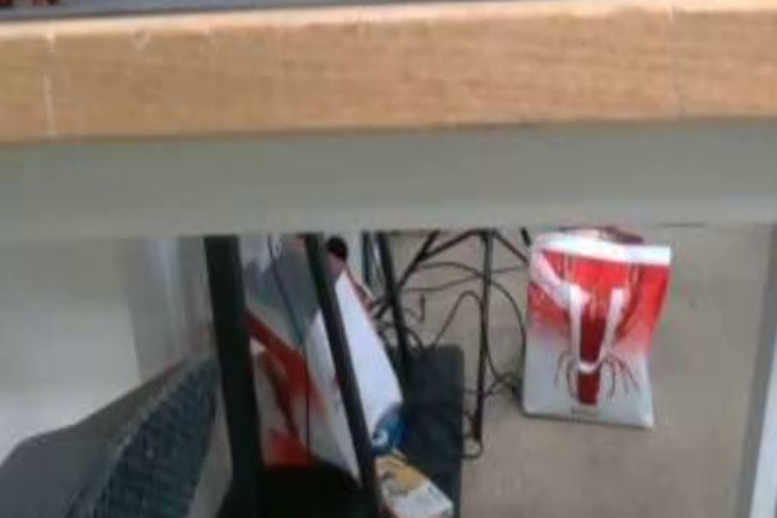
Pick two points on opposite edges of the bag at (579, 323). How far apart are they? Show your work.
True size ≈ 26.7 cm
Edge pixels: (527, 318), (652, 332)
Size in the image = √((652 − 527)² + (332 − 318)²) = 126 px
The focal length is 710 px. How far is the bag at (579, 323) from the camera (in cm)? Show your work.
Depth = focal length × true size / size in the image = 710 × 26.7 / 126 = 150.5 cm
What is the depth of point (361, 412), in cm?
111.0
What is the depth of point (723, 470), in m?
1.436
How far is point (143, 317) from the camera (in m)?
0.963
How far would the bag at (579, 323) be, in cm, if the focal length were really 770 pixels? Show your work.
Depth = focal length × true size / size in the image = 770 × 26.7 / 126 = 163.2 cm
